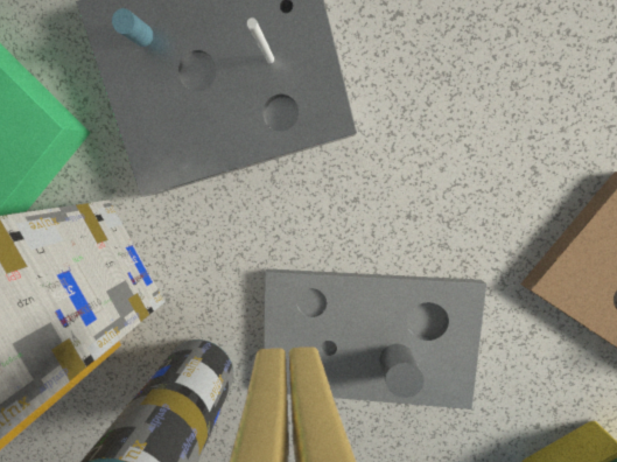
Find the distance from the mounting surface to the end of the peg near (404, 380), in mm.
28 mm
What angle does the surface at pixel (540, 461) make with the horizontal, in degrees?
90°
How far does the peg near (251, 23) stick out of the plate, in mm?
61 mm
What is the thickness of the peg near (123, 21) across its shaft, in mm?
14 mm
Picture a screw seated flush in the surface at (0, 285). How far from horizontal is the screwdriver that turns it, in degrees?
0°
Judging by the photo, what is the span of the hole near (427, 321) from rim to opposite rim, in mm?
28 mm
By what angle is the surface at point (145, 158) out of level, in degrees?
0°
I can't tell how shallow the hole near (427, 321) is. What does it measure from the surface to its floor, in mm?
8 mm
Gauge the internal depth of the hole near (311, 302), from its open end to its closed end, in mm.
3 mm
